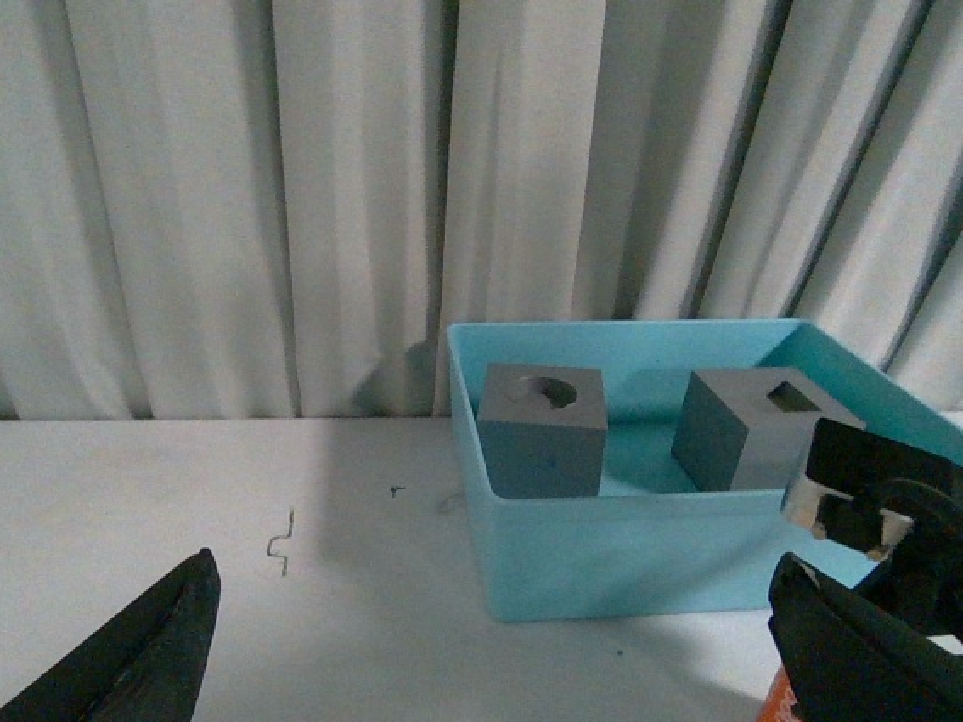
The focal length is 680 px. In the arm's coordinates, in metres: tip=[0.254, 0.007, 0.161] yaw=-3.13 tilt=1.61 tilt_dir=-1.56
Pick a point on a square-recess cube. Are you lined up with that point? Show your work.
Square-recess cube: at (542, 423)
Spot straight below the gripper: below the image
Gap right in the image: about 0.082 m
Gap up in the image: about 0.325 m
Image right, in the arm's axes = (cos(yaw), sin(yaw)) = (cos(-3.13), sin(-3.13)) = (-1.000, -0.012)
Image up, in the arm's axes = (-sin(yaw), cos(yaw)) = (0.012, -1.000)
Move = gap right * image right + gap up * image up = 0.082 * (-1.000, -0.012) + 0.325 * (0.012, -1.000) = (-0.078, -0.326) m
Goal = tip + move = (0.254, 0.007) + (-0.078, -0.326) = (0.176, -0.319) m
Length of the move = sqrt((-0.078)^2 + (-0.326)^2) = 0.335 m
Lined up (within 0.02 m)? 0.335 >= 0.02, so no
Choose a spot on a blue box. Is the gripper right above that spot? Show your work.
Blue box: at (647, 547)
Spot straight below the gripper: below the image
Gap right in the image: about 0.131 m
Gap up in the image: about 0.230 m
Image right, in the arm's axes = (cos(yaw), sin(yaw)) = (cos(-3.13), sin(-3.13)) = (-1.000, -0.012)
Image up, in the arm's axes = (-sin(yaw), cos(yaw)) = (0.012, -1.000)
Move = gap right * image right + gap up * image up = 0.131 * (-1.000, -0.012) + 0.230 * (0.012, -1.000) = (-0.128, -0.232) m
Goal = tip + move = (0.254, 0.007) + (-0.128, -0.232) = (0.126, -0.225) m
Length of the move = sqrt((-0.128)^2 + (-0.232)^2) = 0.265 m
Lined up (within 0.02 m)? 0.265 >= 0.02, so no
